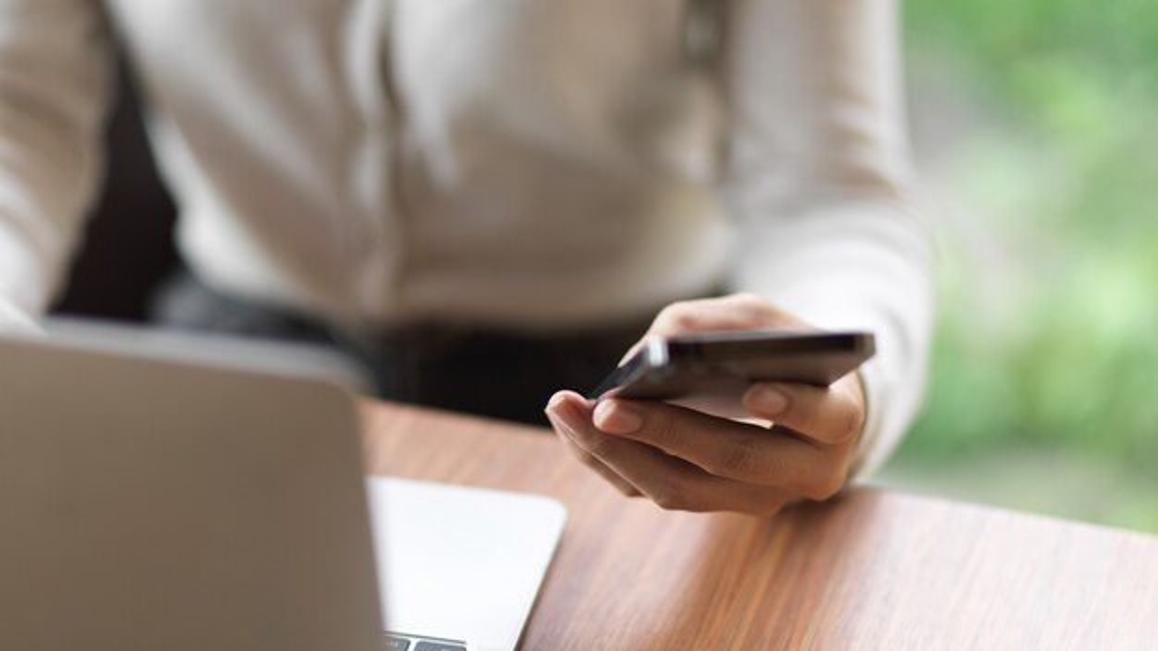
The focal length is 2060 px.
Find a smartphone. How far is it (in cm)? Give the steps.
Position in the image: (733, 365)
Opposite edges: (589, 394), (874, 346)
Apparent size = sqrt((874 - 589)**2 + (394 - 346)**2) = 289 px
Real size ~ 10.5 cm
Depth = focal length * real size / apparent size = 2060 * 10.5 / 289 = 74.8 cm
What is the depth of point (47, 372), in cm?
65.8
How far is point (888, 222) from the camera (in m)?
1.075
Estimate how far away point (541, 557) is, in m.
0.893
